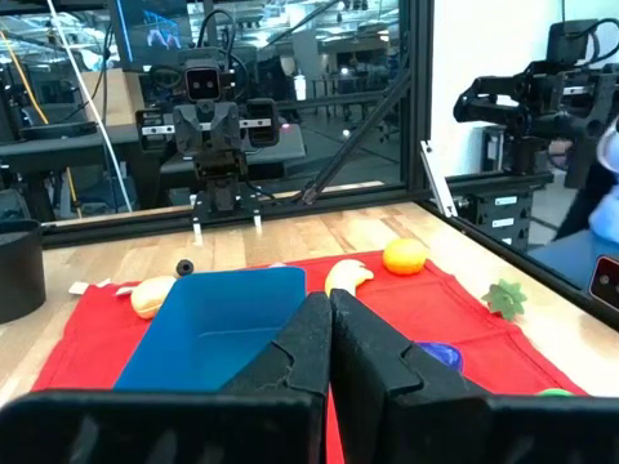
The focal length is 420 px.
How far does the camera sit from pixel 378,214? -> It's 0.745 metres away.
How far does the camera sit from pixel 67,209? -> It's 2.397 metres away.
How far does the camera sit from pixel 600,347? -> It's 0.366 metres away.
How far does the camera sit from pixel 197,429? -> It's 0.035 metres away.
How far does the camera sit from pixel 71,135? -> It's 1.057 metres away.
